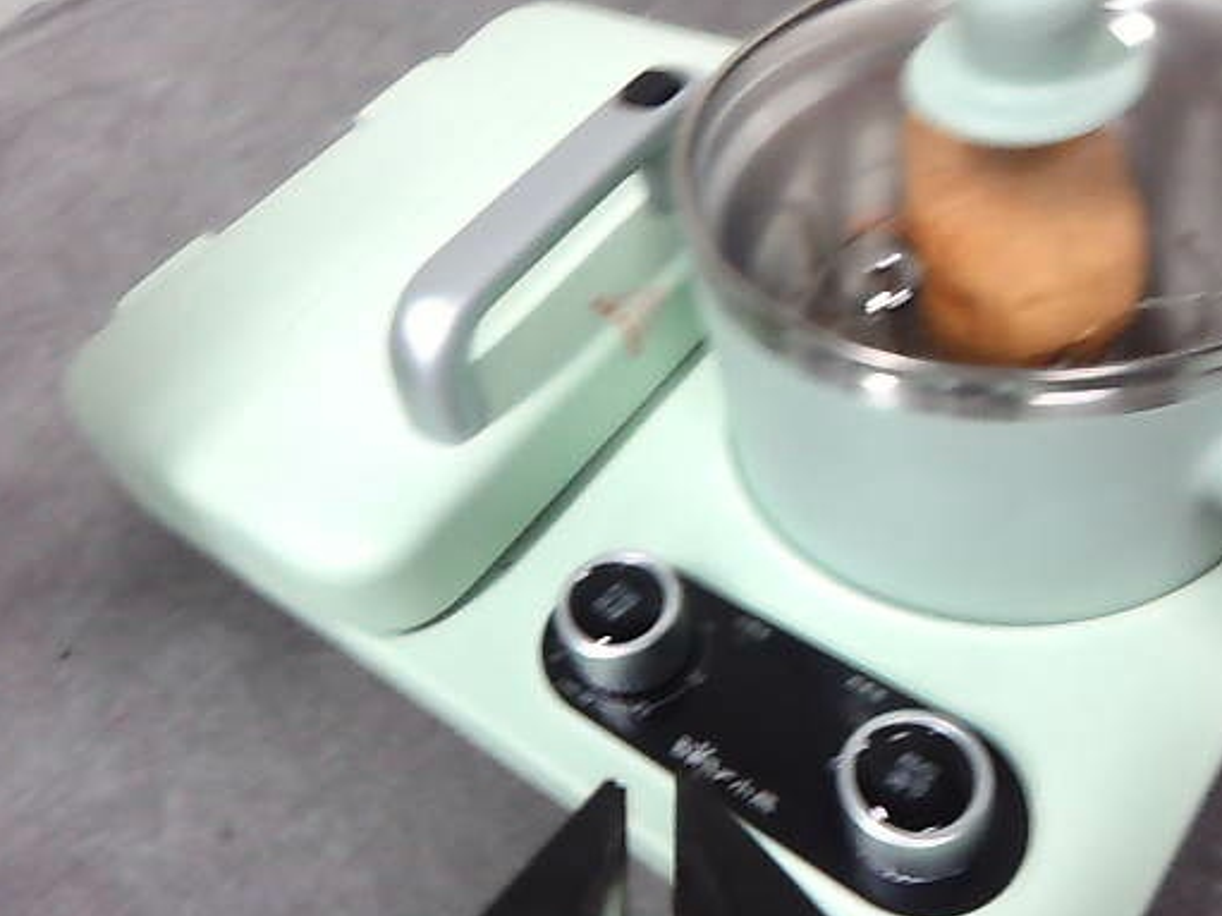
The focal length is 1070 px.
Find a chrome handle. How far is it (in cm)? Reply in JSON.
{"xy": [438, 314], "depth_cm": 28.1}
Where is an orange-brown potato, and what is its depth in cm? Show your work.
Pixel: (1027, 237)
Edge pixels: (912, 241), (1146, 241)
Size in pixels = 1146 − 912 = 234 px
True size ≈ 5.3 cm
Distance from the camera = focal length × true size / size in pixels = 1070 × 5.3 / 234 = 24.2 cm
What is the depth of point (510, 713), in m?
0.286
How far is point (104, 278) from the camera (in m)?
0.538
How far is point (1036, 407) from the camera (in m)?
0.210
